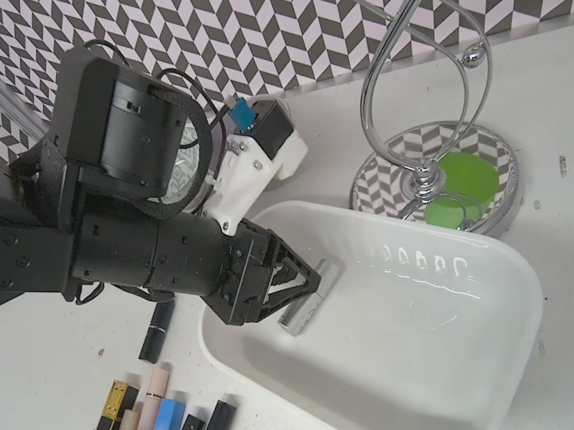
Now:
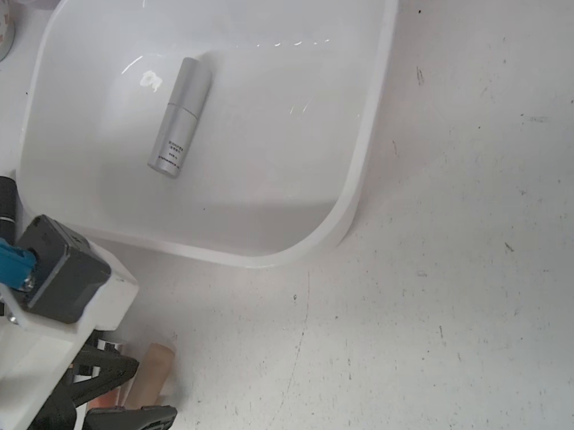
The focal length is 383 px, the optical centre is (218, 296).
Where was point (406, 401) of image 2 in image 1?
out of view
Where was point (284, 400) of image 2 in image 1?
out of view
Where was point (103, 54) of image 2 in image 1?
hidden
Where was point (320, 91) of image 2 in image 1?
[453, 327]
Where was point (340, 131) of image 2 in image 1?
[466, 366]
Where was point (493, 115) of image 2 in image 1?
out of view
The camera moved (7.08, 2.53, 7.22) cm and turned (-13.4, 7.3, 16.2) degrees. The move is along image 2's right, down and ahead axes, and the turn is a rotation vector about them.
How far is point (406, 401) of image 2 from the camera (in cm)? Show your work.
Match in image 1: out of view, so can't triangulate
Estimated depth: about 21.0 cm
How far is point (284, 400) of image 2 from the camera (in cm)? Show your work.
Match in image 1: out of view, so can't triangulate
Estimated depth: about 23.9 cm
